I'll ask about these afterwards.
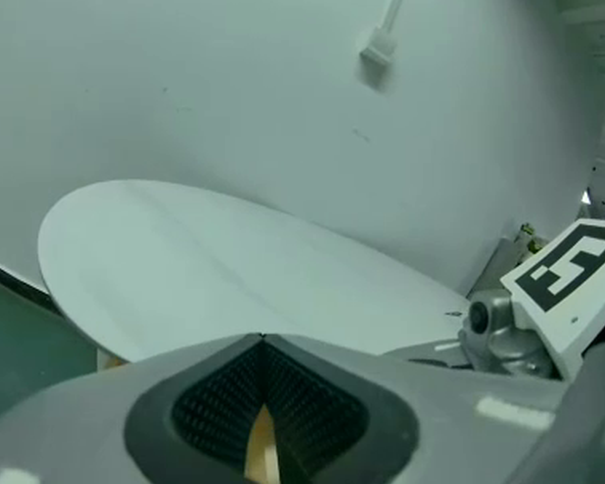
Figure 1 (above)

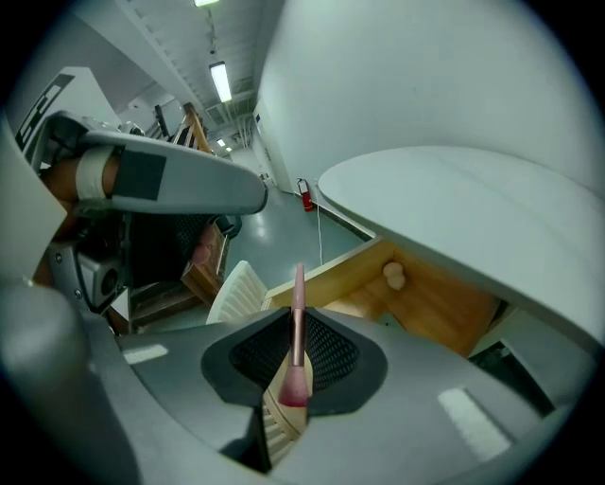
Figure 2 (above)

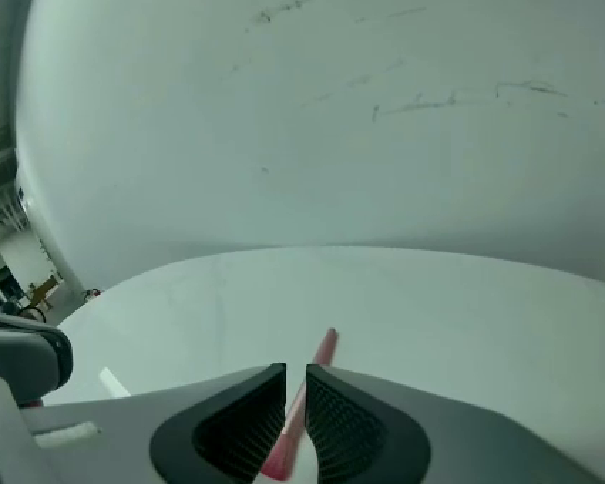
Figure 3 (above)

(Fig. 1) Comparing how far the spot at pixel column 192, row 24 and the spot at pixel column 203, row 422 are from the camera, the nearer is the spot at pixel column 203, row 422.
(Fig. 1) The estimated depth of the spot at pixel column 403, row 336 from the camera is 0.382 metres.
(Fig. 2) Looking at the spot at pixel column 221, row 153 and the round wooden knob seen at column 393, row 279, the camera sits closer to the round wooden knob seen at column 393, row 279.
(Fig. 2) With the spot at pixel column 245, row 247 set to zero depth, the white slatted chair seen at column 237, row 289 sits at -1.656 metres.
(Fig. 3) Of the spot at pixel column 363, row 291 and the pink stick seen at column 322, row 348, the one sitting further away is the spot at pixel column 363, row 291.
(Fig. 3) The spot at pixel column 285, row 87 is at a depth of 0.232 metres.
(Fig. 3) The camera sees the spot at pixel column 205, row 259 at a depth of 0.390 metres.
